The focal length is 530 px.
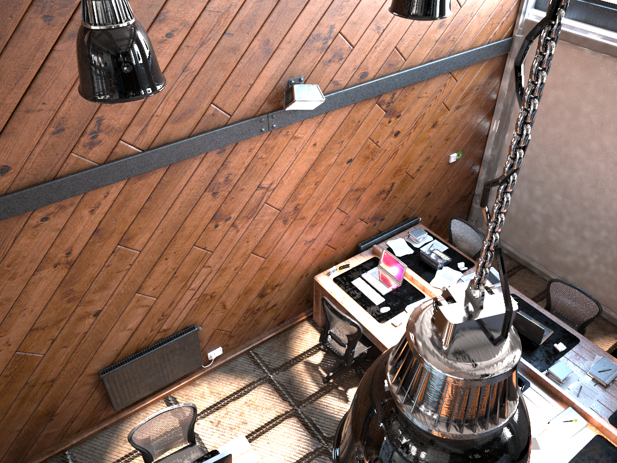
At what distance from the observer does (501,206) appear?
0.78m

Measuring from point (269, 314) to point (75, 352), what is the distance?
7.14 feet

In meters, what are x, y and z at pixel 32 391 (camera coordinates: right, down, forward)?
(-2.44, 1.41, 4.72)

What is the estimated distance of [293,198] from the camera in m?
5.45

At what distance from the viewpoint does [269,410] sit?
5646mm

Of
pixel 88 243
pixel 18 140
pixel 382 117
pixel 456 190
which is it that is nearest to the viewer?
pixel 18 140

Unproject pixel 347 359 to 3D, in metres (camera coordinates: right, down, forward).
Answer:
(0.41, 1.33, 5.58)

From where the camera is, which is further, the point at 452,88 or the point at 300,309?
the point at 300,309

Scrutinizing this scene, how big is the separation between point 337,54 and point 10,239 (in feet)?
10.1

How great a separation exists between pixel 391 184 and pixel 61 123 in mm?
3787

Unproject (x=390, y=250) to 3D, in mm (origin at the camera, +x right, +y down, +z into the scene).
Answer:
(1005, 232, 6528)

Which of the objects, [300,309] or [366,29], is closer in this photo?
[366,29]

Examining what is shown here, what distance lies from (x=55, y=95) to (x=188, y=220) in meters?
1.59

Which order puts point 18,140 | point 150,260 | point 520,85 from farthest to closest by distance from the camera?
point 150,260 → point 18,140 → point 520,85

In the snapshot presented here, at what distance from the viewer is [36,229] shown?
3.96m

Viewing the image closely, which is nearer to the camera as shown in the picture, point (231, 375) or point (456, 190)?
point (231, 375)

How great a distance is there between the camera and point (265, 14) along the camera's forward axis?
4178 mm

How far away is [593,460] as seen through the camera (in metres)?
4.45

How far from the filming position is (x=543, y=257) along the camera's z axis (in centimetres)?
718

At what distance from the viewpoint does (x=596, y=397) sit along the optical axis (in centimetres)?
493

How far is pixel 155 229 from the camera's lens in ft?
15.2

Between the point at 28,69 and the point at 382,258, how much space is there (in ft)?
13.4

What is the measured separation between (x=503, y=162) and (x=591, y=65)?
1.71 m
